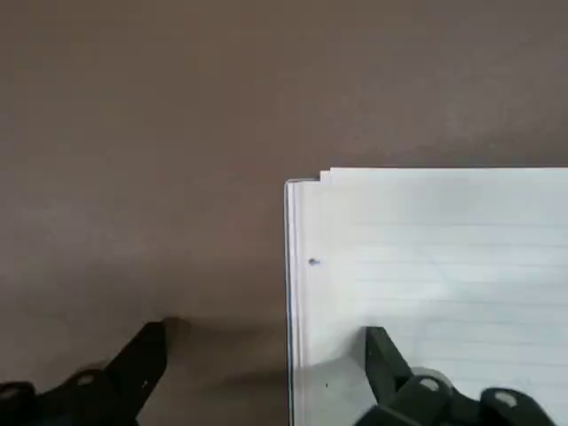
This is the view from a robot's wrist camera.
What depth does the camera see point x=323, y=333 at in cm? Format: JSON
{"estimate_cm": 14.4}
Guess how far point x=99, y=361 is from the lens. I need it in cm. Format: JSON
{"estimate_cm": 15.1}
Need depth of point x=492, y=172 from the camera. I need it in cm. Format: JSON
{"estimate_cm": 14.1}
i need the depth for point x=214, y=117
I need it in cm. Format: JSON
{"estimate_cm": 15.0}
